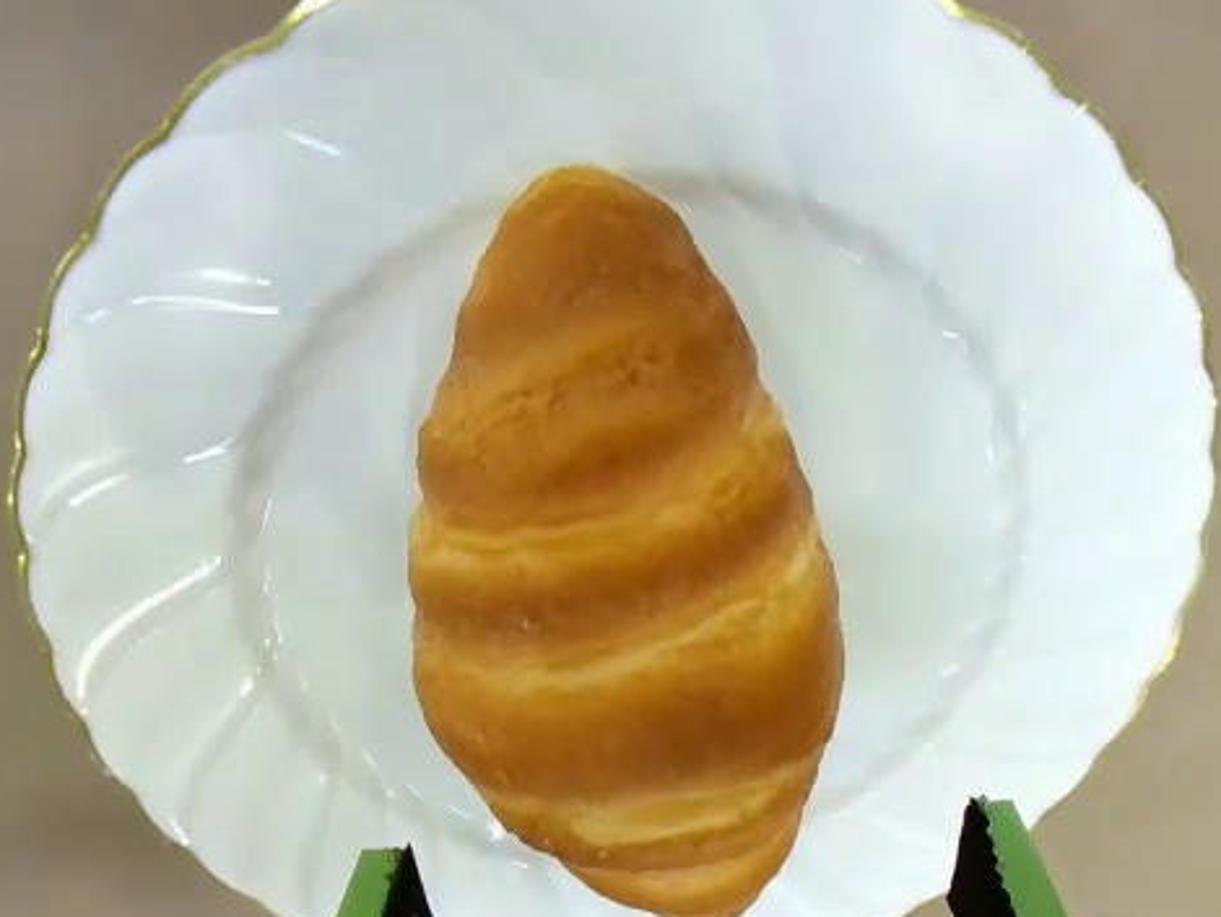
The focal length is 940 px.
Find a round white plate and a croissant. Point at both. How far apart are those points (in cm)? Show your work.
Round white plate: pixel (941, 253), depth ≈ 13.7 cm
Croissant: pixel (624, 577), depth ≈ 12.8 cm
Gap across the image ≈ 7.3 cm
Depth gap = 13.7 − 12.8 = 0.9 cm
Total distance = √(gap across the image² + depth gap²) = √(7.3² + 0.9²) = 7.4 cm
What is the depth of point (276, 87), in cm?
11.2
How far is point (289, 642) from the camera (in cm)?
16.8
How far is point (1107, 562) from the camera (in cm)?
17.1
